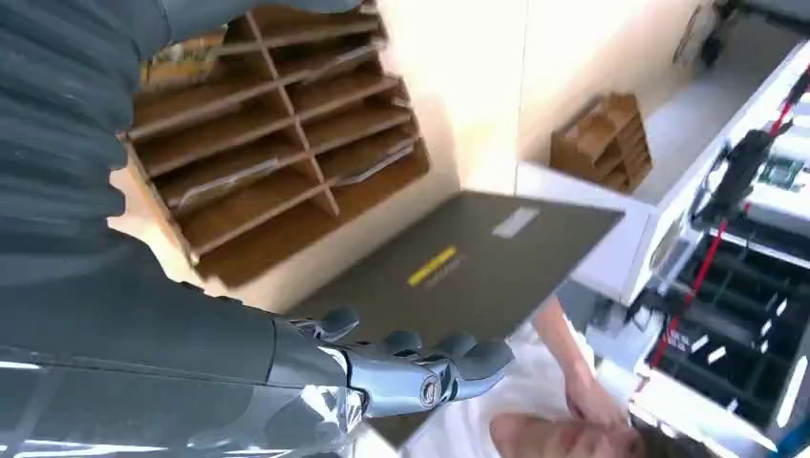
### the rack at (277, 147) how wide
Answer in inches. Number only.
6.0

